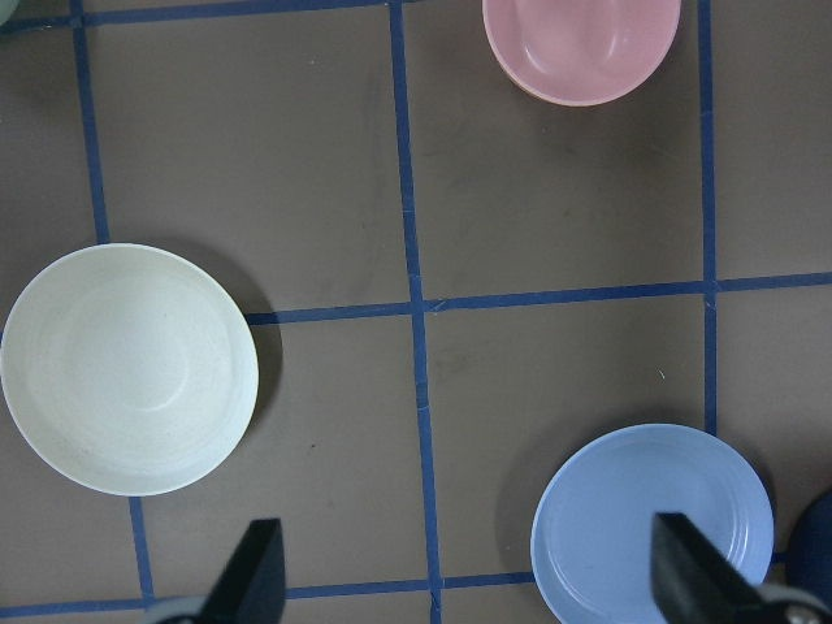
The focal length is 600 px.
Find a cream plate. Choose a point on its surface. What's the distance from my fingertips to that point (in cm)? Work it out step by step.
Where the fingertips would meet: pixel (464, 533), depth ≈ 16.0 cm
Cream plate: pixel (128, 369), depth ≈ 48.8 cm
Ahead = object depth − fingertip depth = 48.8 − 16.0 = 32.8 cm
Right of the fingertips ≈ -25.1 cm
Down from the fingertips ≈ -1.0 cm
Distance = √(ahead² + right² + down²) = √(32.8² + (-25.1)² + (-1.0)²) = 41.3 cm
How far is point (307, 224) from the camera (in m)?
0.481
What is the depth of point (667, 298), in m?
0.491
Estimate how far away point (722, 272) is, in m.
0.489
